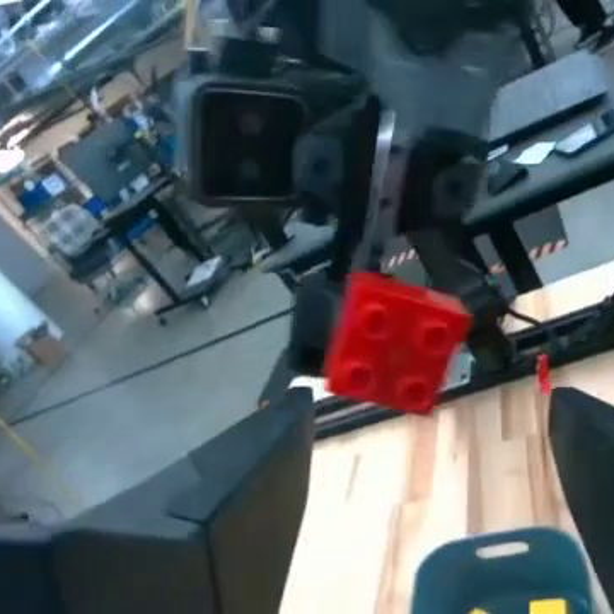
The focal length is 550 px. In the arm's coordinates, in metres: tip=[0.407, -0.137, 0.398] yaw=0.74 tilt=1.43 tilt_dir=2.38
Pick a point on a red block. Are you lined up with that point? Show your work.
Red block: at (398, 341)
Going straight down, the gripper lands: below the image
Gap right in the image ≈ -0.009 m
Gap up in the image ≈ 0.035 m
Image right, in the arm's axes = (cos(yaw), sin(yaw)) = (cos(0.74), sin(0.74)) = (0.738, 0.674)
Image up, in the arm's axes = (-sin(yaw), cos(yaw)) = (-0.674, 0.738)
Move = gap right × image right + gap up × image up = -0.009 × (0.738, 0.674) + 0.035 × (-0.674, 0.738) = (-0.030, 0.020) m
New position = tip + move = (0.407, -0.137) + (-0.030, 0.020) = (0.377, -0.117) m
Length of the move = √((-0.030)² + 0.020²) = 0.036 m
Lined up (within 0.02 m)? 0.036 ≥ 0.02, so no
